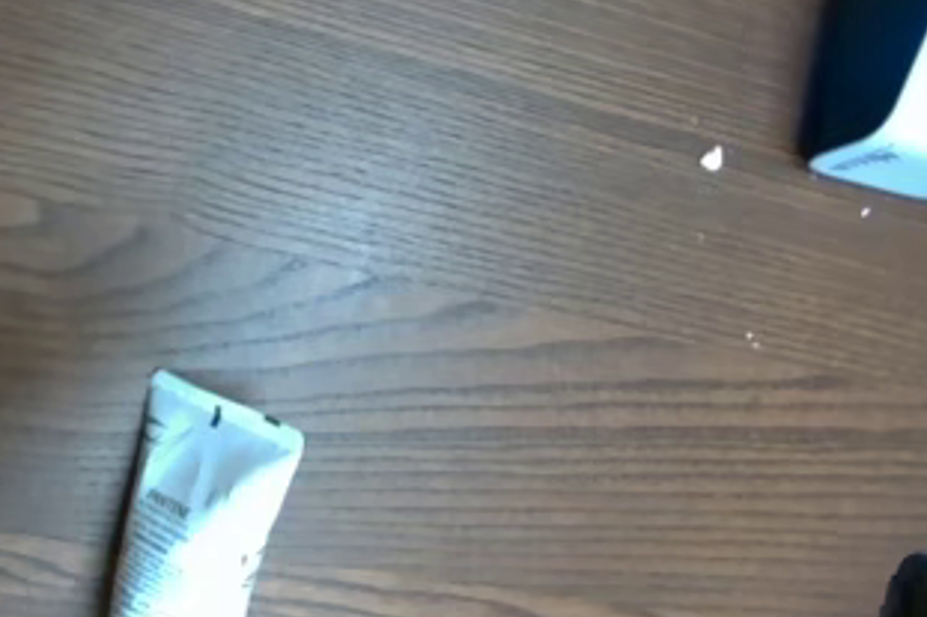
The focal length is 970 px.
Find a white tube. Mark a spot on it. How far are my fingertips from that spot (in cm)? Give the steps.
Where the fingertips would meet: pixel (356, 606), depth ≈ 9.5 cm
White tube: pixel (219, 451), depth ≈ 33.6 cm
Ahead = object depth − fingertip depth = 33.6 − 9.5 = 24.1 cm
Right of the fingertips ≈ -5.0 cm
Down from the fingertips ≈ 3.2 cm
Distance = √(ahead² + right² + down²) = √(24.1² + (-5.0)² + 3.2²) = 24.8 cm
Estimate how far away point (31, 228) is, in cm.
35.7
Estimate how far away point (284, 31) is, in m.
0.382
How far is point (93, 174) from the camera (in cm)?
36.3
